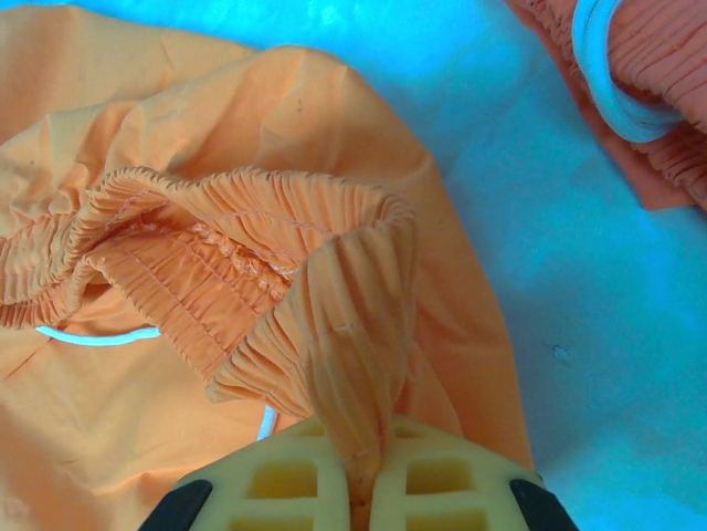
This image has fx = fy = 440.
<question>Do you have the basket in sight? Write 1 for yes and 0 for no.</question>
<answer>0</answer>
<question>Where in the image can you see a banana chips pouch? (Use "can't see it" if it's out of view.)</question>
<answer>can't see it</answer>
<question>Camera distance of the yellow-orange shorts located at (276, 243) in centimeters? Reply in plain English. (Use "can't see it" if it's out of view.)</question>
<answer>The camera sees the yellow-orange shorts located at (276, 243) at a depth of 16.0 cm.</answer>
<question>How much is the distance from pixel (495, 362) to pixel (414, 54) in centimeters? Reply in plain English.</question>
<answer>In the real scene, pixel (495, 362) and pixel (414, 54) are separated by 12.9 cm, point to point.</answer>
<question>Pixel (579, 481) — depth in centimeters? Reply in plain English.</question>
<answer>Relative to the camera, pixel (579, 481) sits at a depth of 12.9 cm.</answer>
